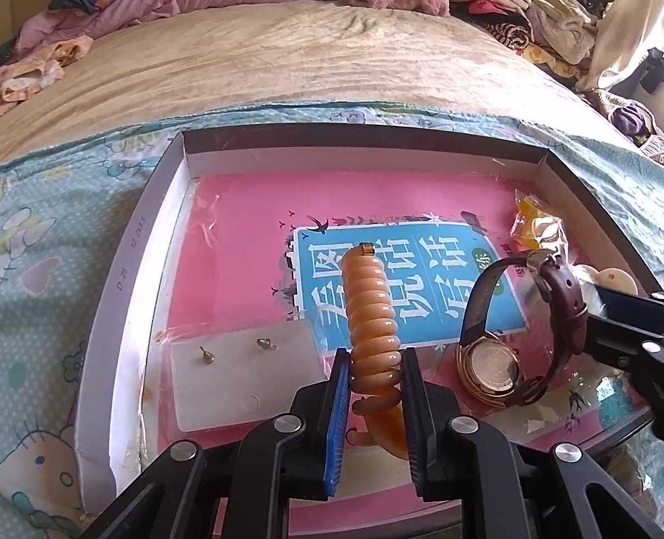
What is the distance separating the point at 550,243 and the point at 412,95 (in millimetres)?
271

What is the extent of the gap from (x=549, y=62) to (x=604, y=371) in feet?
5.537

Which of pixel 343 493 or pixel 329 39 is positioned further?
pixel 329 39

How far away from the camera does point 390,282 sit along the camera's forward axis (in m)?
0.174

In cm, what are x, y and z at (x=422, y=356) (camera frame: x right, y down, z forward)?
(4.1, 4.0, 14.9)

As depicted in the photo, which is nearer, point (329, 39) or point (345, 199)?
point (345, 199)

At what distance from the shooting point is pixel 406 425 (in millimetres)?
86

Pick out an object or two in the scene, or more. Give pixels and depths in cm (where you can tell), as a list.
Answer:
- orange beaded bracelet (372, 319)
- blue printed label (402, 286): 17.3 cm
- dark red strap (567, 311): 8.9 cm
- shallow box (131, 269): 14.1 cm

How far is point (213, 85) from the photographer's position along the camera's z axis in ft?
1.162

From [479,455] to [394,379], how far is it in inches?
1.86

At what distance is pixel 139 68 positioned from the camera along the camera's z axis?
432mm

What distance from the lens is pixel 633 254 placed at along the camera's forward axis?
0.166 metres

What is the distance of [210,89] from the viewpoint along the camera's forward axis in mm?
345

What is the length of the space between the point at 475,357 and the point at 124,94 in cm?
49.2

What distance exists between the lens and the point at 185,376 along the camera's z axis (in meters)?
0.126

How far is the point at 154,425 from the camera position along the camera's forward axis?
0.389 feet

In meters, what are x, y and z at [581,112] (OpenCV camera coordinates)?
(0.481, -0.321, 0.488)

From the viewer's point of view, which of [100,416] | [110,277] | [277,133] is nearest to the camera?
[100,416]
